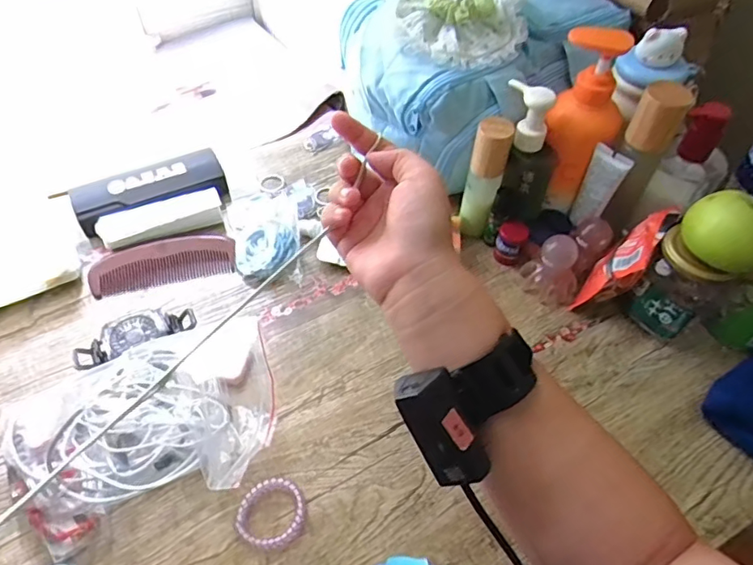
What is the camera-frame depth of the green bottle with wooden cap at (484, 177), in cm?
54.2
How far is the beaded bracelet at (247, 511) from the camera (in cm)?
41.2
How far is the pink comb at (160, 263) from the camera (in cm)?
55.8
